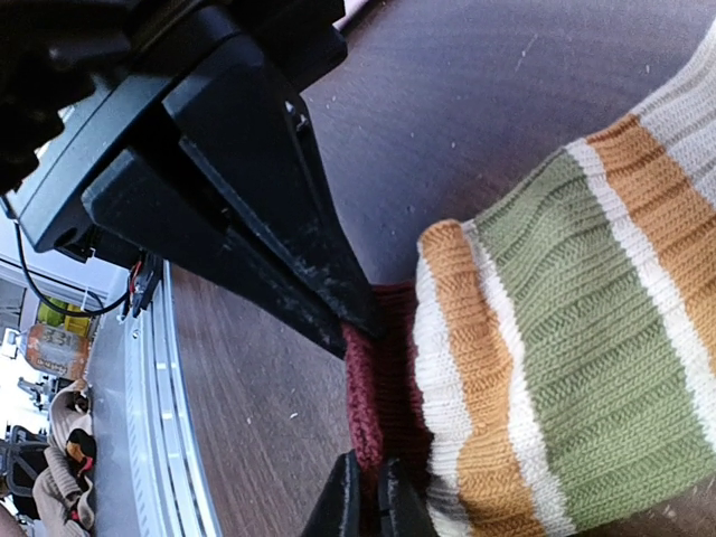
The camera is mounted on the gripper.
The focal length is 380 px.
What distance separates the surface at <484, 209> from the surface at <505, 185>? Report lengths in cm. about 0.9 cm
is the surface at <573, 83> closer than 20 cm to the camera yep
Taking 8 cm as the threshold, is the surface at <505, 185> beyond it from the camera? yep
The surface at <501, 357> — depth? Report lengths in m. about 0.081 m
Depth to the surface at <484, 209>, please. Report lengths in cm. about 10.5 cm
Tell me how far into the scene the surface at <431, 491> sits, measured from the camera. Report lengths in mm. about 80 mm
